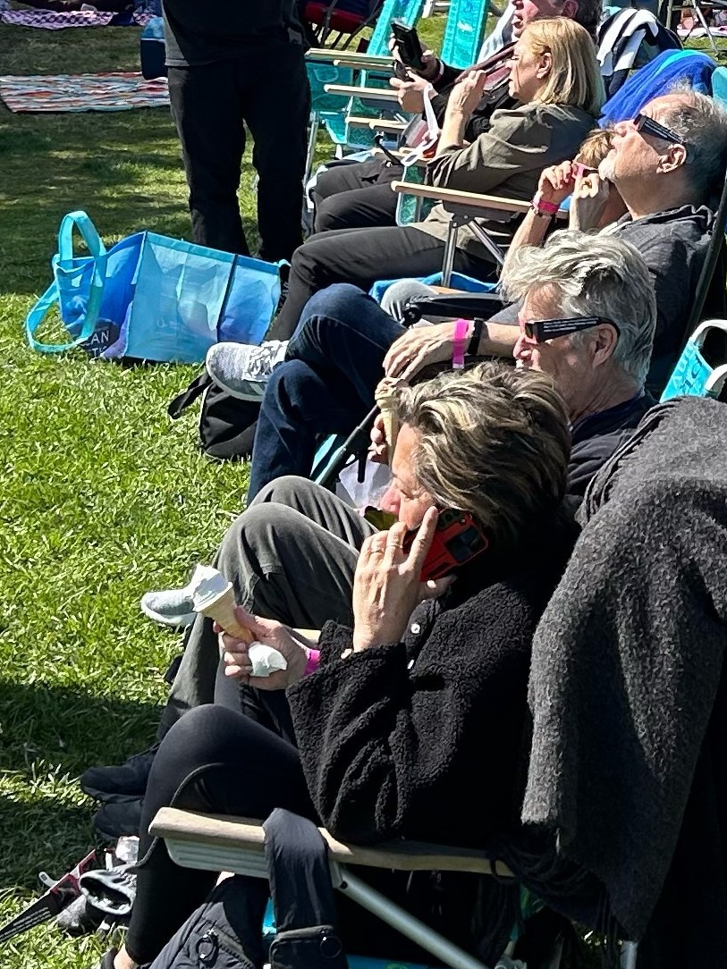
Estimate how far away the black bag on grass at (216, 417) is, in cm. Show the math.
Edge pixels: (171, 400), (252, 450)
True size ≈ 32.3 cm
Size in pixels = sqrt((252 - 171)^2 + (450 - 400)^2) = 95 px
Focal length ≈ 1360 px
Depth = focal length * true size / size in pixels = 1360 * 32.3 / 95 = 462.4 cm
